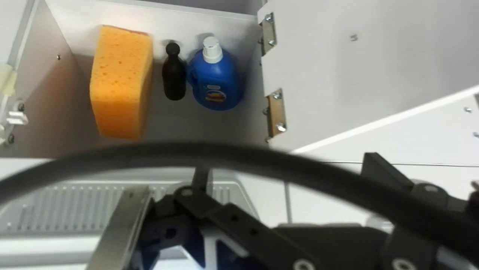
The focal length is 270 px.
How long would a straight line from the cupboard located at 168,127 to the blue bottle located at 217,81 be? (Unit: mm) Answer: Roughly 116 millimeters.
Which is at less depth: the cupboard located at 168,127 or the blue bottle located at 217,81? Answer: The blue bottle.
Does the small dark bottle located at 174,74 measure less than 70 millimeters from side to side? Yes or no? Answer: Yes.
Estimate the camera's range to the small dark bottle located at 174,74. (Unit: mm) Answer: Roughly 373 millimeters.
